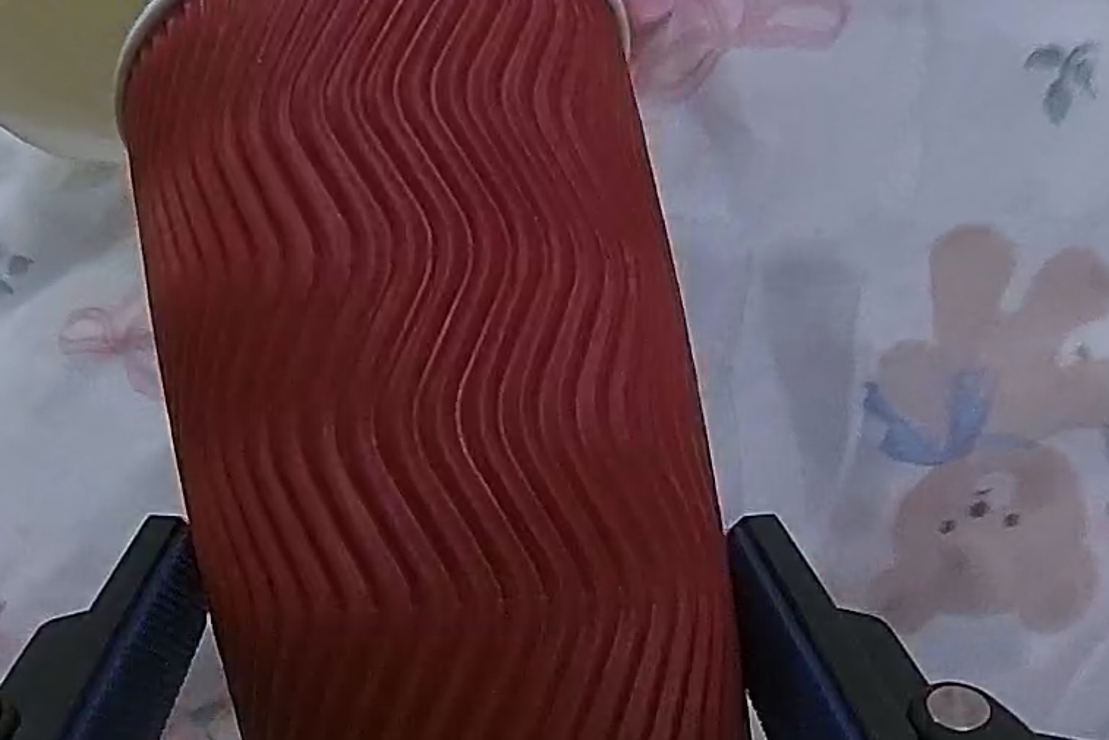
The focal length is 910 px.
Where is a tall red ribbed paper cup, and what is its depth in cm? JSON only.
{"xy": [405, 245], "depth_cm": 9.4}
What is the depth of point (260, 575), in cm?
9.3
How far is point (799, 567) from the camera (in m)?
0.097
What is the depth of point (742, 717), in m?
0.095
